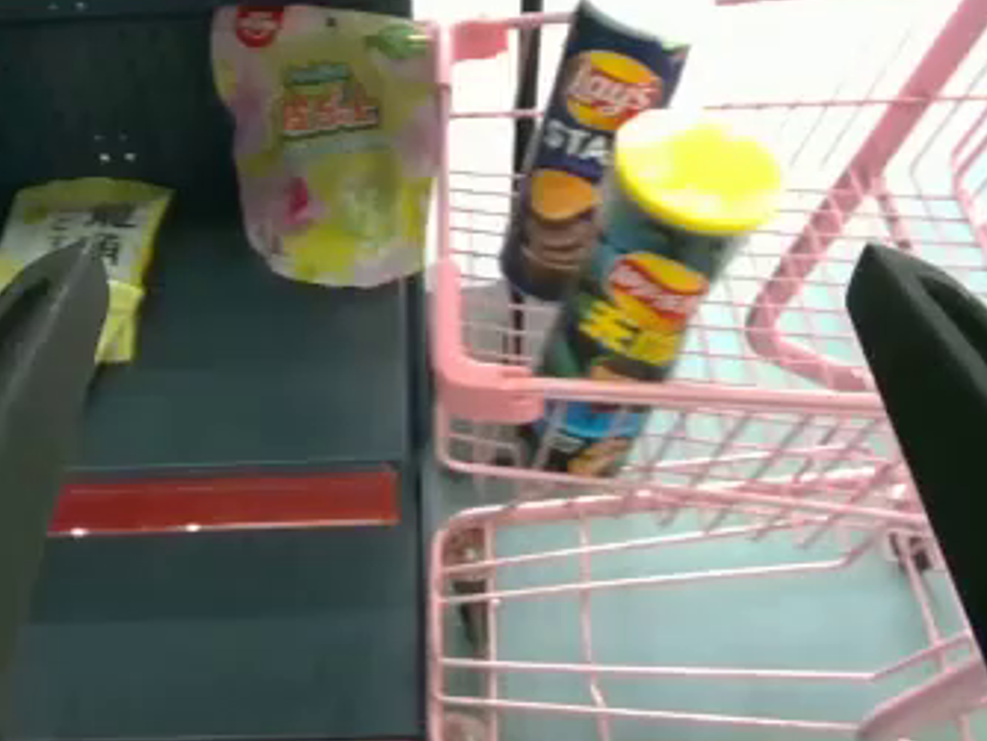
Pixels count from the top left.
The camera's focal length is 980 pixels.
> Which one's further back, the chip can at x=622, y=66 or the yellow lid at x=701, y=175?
the chip can
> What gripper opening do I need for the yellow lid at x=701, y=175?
~6.8 centimeters
